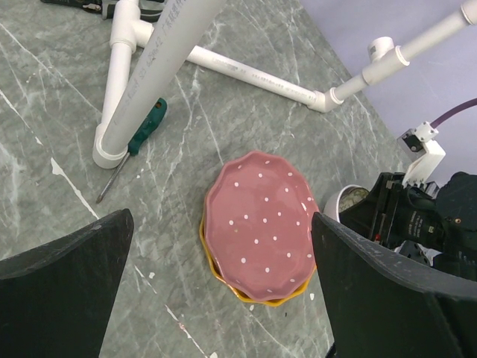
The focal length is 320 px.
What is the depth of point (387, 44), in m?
0.484
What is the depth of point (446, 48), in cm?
58.2
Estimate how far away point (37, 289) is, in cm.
7.8
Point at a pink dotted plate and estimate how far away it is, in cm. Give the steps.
Position in the image: (261, 206)
Opposite edges: (261, 152), (261, 300)
Apparent size = 300 - 152 = 148 px
True size ~ 19.4 cm
Depth = focal length * true size / apparent size = 320 * 19.4 / 148 = 41.9 cm
